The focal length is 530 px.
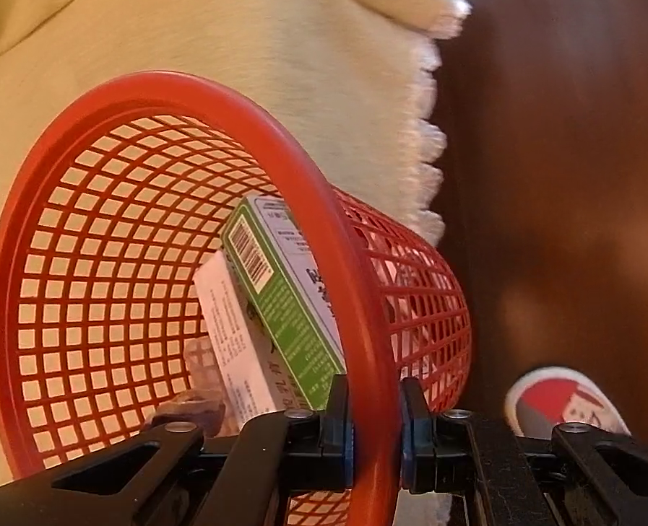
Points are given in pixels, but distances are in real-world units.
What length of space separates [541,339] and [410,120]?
31.4 centimetres

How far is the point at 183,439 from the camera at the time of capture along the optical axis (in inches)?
3.44

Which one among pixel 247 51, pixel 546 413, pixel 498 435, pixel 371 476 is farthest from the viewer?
pixel 546 413

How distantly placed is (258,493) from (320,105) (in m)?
0.402

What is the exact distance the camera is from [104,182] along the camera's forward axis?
0.214 m

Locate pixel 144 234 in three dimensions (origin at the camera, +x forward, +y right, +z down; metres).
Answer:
(0.231, -0.079, -0.013)

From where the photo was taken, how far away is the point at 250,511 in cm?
6.5

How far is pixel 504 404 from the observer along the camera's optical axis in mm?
657

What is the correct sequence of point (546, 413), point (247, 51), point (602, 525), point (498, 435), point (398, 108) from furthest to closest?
point (546, 413)
point (398, 108)
point (247, 51)
point (498, 435)
point (602, 525)

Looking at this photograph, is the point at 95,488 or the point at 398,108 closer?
the point at 95,488

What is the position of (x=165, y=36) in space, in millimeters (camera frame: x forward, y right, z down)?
(409, -134, -186)

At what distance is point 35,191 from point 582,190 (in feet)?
1.964

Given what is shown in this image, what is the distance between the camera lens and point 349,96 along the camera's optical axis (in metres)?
0.478

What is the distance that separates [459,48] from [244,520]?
2.336 ft

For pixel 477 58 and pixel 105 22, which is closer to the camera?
pixel 105 22

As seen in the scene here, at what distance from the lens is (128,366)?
233mm

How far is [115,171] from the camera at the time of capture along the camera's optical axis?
0.212 metres

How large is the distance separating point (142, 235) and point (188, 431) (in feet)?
0.514

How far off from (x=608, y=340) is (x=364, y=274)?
0.600 meters

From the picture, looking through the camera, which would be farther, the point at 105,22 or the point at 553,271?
the point at 553,271

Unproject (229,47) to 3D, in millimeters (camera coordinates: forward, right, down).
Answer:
(387, -74, -163)

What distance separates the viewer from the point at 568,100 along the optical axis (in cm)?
60.9

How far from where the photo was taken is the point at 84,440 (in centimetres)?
20.8
